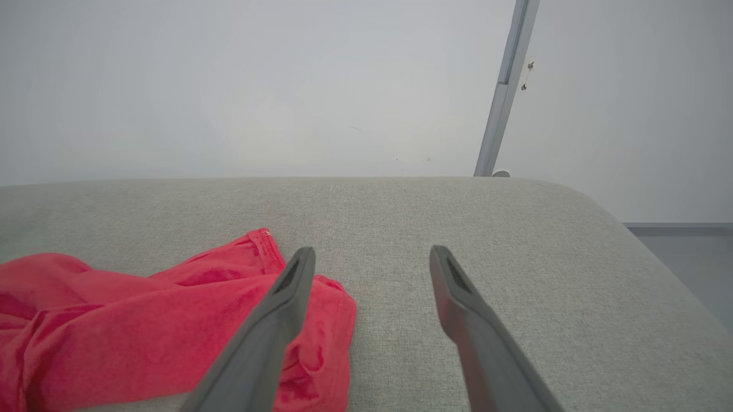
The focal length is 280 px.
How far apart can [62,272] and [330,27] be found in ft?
1.51

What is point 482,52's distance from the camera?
0.48 m

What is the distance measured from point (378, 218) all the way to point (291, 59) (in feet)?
1.11

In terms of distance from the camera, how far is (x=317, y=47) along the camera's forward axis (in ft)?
1.51

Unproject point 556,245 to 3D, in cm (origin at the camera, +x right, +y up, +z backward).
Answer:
(19.8, -1.8, -29.6)

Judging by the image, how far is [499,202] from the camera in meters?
0.36

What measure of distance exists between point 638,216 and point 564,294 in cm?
79.5

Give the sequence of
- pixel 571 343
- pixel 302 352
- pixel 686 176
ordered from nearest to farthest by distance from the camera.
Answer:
1. pixel 302 352
2. pixel 571 343
3. pixel 686 176

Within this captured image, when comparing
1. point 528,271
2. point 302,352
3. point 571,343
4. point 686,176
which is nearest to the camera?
point 302,352

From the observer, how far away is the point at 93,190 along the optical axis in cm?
38.6

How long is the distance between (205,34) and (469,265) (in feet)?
1.71

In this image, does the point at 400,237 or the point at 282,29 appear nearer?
the point at 400,237

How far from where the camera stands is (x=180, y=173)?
0.57 metres

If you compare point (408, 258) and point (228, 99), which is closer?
point (408, 258)

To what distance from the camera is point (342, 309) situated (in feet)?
0.64

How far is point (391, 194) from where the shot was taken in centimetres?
37.2

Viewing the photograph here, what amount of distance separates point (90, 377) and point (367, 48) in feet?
1.71

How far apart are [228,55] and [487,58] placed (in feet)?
1.43

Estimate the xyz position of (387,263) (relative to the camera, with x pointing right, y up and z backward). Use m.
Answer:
(0.018, -0.032, -0.265)

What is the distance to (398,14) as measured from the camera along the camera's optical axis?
0.44m

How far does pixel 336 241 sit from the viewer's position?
0.941 feet

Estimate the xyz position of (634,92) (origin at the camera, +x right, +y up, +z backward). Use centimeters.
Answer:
(55.7, 28.5, -57.0)

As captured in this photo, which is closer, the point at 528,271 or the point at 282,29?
the point at 528,271
